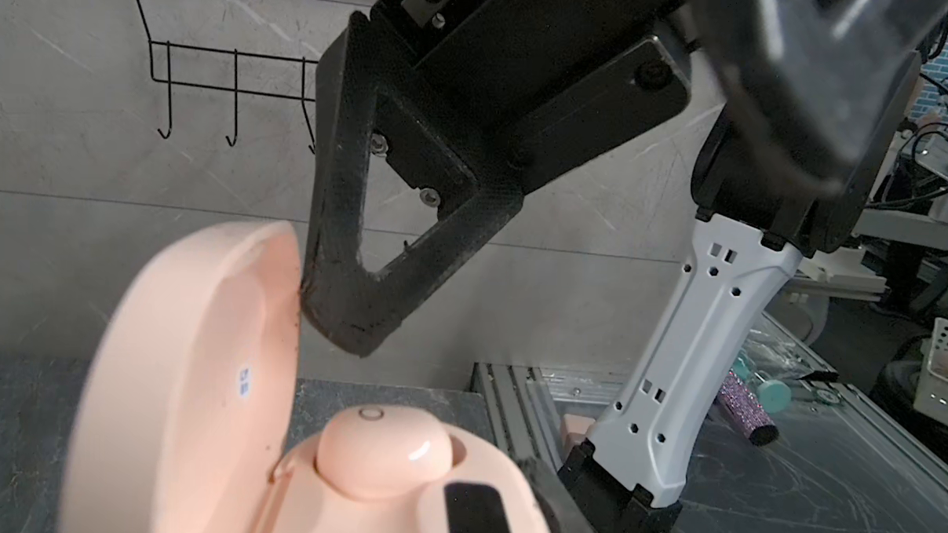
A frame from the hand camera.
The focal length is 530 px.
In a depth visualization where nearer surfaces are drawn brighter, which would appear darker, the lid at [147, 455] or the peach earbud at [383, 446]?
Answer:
the peach earbud
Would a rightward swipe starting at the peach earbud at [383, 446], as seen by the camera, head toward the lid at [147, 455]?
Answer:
no
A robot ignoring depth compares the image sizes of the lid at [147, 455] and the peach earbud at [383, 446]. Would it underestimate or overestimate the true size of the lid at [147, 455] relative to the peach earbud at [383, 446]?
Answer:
overestimate
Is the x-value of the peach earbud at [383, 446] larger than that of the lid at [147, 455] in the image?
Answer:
yes
